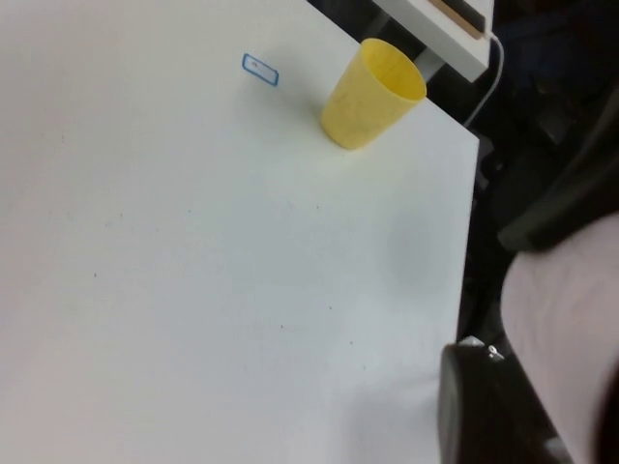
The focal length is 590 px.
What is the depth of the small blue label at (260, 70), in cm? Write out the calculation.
Actual size ≈ 4.1 cm
Edges: (242, 59), (278, 80)
Apparent size = √((278 - 242)² + (80 - 59)²) = 42 px
Depth = focal length · actual size / apparent size = 590 · 4.1 / 42 = 57.6 cm
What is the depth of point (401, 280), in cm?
51.8
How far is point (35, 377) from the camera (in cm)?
29.1
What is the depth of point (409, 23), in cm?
77.5
